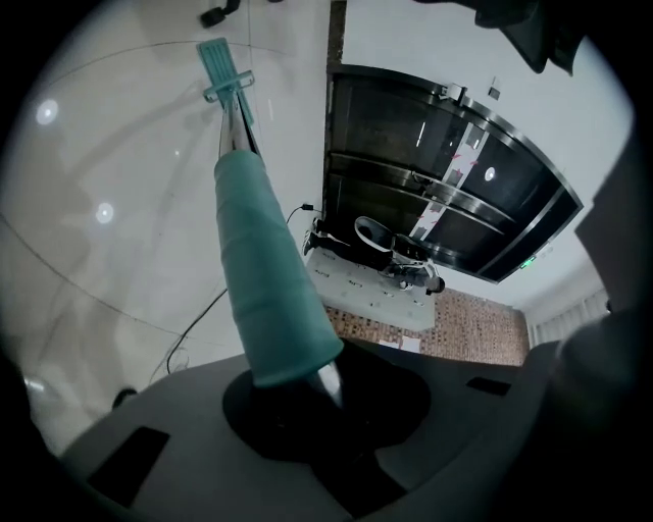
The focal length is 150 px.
Q: Which lies at a shorter distance from the camera: the spot at [450, 164] or the spot at [362, 199]?
A: The spot at [450, 164].
Q: depth from camera for the spot at [389, 329]
A: 180cm.
Q: Determine whether the spot at [369, 180] is located at a distance greater than 66cm from the camera. Yes or no?
A: Yes.
Q: Estimate how far from the lens the spot at [412, 142] is.
A: 100cm.
Q: Could you tell me how far apart the spot at [412, 142] and the spot at [369, 180] really are?
A: 54cm.
Q: Distance of the spot at [353, 298] from the lens?
A: 175cm.
Q: please estimate depth for the spot at [462, 222]
A: 139cm.
